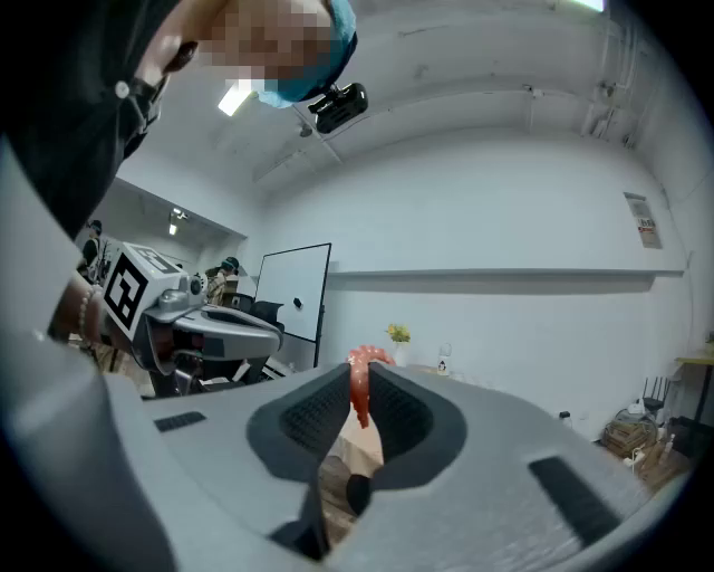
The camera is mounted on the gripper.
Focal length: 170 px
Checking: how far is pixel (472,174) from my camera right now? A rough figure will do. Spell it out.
one hundred fifteen centimetres
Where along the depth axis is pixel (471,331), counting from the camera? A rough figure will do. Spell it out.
one hundred seven centimetres
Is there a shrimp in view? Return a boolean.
true
